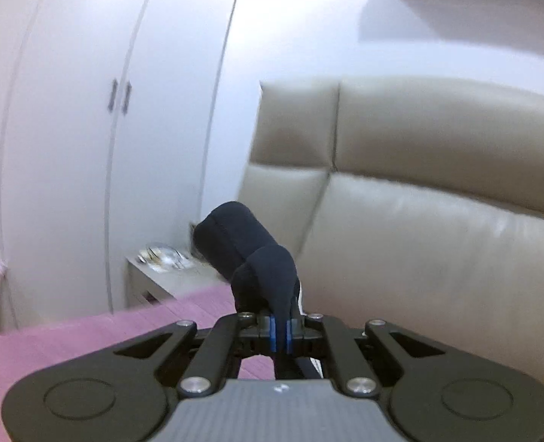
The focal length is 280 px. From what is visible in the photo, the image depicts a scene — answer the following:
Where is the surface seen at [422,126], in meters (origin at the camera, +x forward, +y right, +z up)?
(0.548, 0.336, 0.218)

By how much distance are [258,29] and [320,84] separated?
651mm

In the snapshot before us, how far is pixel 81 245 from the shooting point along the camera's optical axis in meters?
1.007

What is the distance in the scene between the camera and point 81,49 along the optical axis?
2.638 ft

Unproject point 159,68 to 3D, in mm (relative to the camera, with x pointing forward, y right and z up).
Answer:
(1037, -494, 668)

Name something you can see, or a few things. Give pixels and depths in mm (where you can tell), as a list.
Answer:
- white wardrobe (91, 135): 946 mm
- sleeve cuff (243, 245)
- padded beige headboard (433, 230): 548 mm
- small nightstand (160, 272)

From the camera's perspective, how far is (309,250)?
2.455ft

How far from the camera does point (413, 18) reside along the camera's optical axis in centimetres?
69.3

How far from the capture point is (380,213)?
62.9cm

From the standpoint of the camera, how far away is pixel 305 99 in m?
0.750

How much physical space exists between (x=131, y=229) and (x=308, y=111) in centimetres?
88.1

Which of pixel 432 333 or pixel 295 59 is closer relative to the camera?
pixel 432 333

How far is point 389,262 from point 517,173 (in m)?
0.368

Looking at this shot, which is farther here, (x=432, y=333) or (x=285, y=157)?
(x=285, y=157)

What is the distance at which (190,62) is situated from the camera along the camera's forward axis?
43.88 inches

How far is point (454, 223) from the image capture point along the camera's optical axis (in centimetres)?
52.1

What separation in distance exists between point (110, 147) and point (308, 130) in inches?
32.18

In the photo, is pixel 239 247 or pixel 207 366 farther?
pixel 239 247
